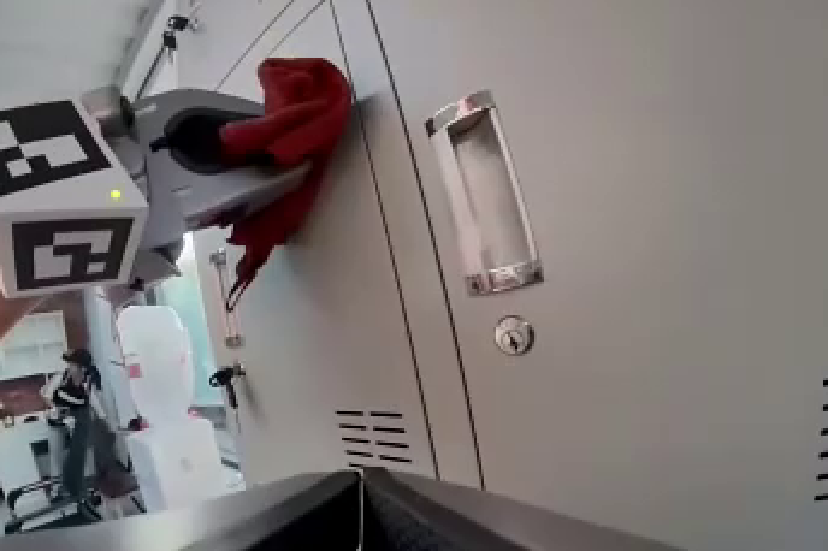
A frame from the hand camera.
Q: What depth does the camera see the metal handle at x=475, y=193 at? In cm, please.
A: ~18.6 cm.
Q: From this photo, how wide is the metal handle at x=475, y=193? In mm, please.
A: ~38 mm.
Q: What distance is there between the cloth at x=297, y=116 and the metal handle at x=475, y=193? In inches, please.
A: ~4.3 in.
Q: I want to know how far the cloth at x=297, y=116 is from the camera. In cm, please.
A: ~19.8 cm.
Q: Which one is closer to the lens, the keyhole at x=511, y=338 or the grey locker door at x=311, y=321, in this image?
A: The keyhole.
